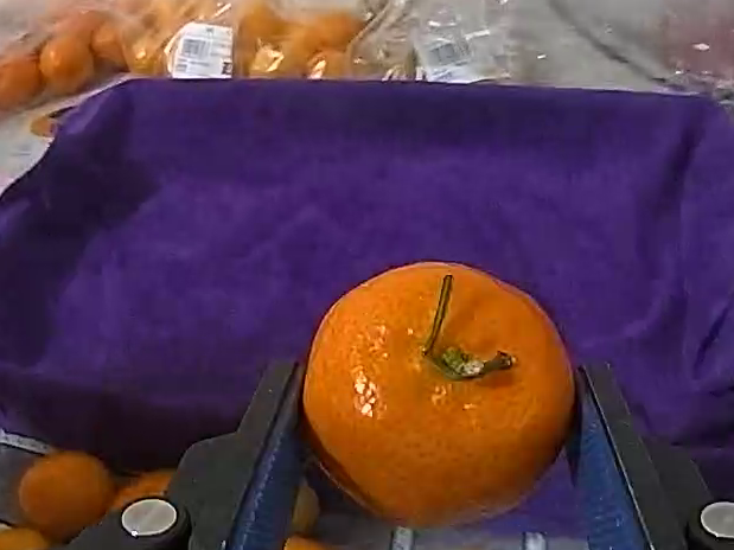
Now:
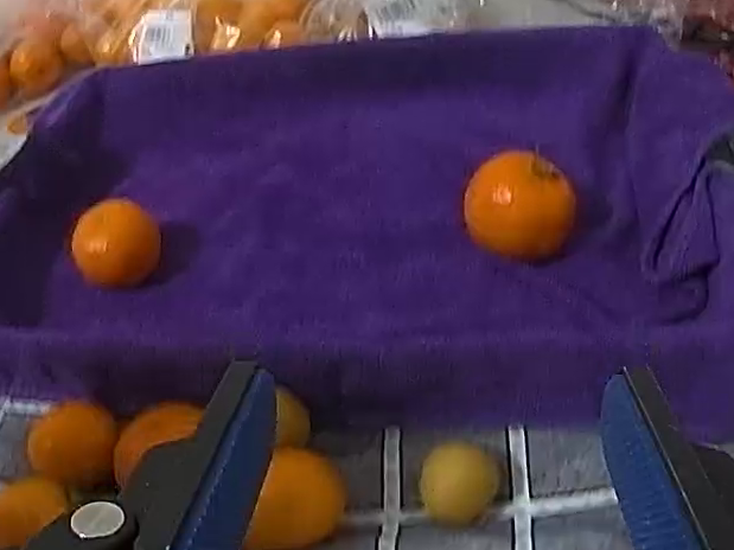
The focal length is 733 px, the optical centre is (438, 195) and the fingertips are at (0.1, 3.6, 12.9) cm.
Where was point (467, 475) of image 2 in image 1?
out of view
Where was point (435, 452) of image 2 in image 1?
out of view
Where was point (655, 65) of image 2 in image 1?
[715, 144]
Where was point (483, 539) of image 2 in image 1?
out of view
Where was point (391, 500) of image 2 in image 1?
out of view
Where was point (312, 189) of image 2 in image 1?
[343, 237]
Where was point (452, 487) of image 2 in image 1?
out of view
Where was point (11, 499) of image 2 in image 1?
out of view
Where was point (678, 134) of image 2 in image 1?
out of view
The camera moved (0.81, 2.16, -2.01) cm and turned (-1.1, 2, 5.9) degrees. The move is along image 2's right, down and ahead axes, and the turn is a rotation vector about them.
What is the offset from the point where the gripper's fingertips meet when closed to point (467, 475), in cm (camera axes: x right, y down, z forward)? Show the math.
Match in image 1: out of view, so can't triangulate
Depth by eye ≈ 21.3 cm
Right of the camera ≈ 0.9 cm
Down from the camera ≈ 8.6 cm
Offset = (right, down, depth) − fingertips = (0.9, 8.6, 21.3) − (0.1, 3.6, 12.9) = (0.8, 5.0, 8.4) cm
Is that point where the fingertips would close? no
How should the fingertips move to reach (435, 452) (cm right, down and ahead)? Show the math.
Match in image 1: out of view, so can't triangulate
Depth by eye ≈ 22.3 cm
Right of the camera ≈ -0.1 cm
Down from the camera ≈ 8.2 cm
Offset = (right, down, depth) − fingertips = (-0.1, 8.2, 22.3) − (0.1, 3.6, 12.9) = (-0.2, 4.6, 9.4) cm
Is that point where the fingertips would close? no
